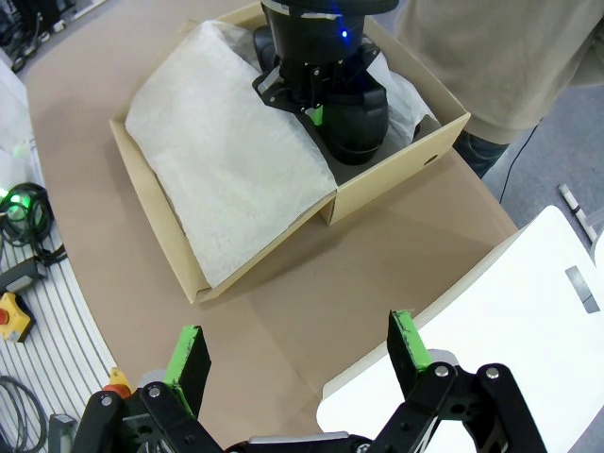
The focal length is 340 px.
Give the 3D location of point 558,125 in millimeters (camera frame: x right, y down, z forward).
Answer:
(1504, -636, 1534)

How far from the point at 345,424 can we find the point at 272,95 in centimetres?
29.5

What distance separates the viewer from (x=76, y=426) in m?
0.485

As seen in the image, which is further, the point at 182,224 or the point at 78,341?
the point at 78,341

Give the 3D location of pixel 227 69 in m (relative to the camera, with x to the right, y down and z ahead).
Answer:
(-0.095, -0.209, 0.394)

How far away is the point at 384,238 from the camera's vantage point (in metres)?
0.453

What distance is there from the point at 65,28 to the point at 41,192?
2.324 m

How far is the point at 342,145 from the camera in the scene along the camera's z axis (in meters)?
0.367

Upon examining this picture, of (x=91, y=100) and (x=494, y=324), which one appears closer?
(x=494, y=324)

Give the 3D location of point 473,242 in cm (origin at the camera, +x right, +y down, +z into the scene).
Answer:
(24.6, 1.3, 45.0)

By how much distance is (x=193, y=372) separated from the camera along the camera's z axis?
4.50 inches

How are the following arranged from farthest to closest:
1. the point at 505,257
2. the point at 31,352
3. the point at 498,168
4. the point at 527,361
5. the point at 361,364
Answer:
the point at 498,168
the point at 31,352
the point at 527,361
the point at 361,364
the point at 505,257

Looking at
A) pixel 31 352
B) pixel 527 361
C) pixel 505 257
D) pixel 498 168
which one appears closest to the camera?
pixel 505 257

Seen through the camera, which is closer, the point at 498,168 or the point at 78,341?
the point at 78,341

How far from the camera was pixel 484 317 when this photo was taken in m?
0.409

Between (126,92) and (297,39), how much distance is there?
460mm

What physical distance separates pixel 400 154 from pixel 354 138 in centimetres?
5.7

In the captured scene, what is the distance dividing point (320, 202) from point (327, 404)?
19.6 cm

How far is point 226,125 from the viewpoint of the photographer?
0.399m

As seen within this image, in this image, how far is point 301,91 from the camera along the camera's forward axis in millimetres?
292

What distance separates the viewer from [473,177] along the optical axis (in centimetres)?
48.0

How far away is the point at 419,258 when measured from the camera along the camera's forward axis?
44.5 cm

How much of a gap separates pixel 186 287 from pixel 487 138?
59.3 cm
